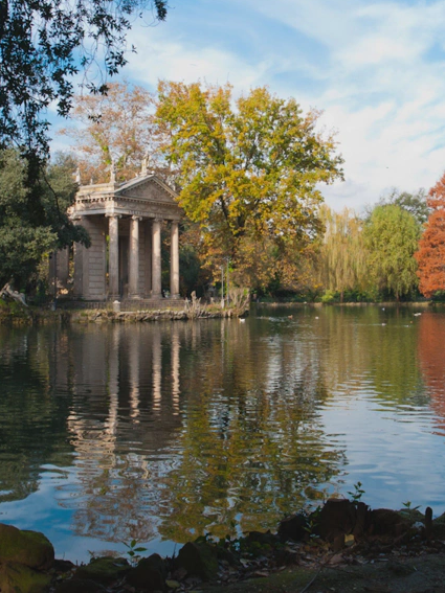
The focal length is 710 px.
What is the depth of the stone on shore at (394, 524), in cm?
620.3
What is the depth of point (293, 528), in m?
6.344
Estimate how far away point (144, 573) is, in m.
5.184
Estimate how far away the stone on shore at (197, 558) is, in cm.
543.4
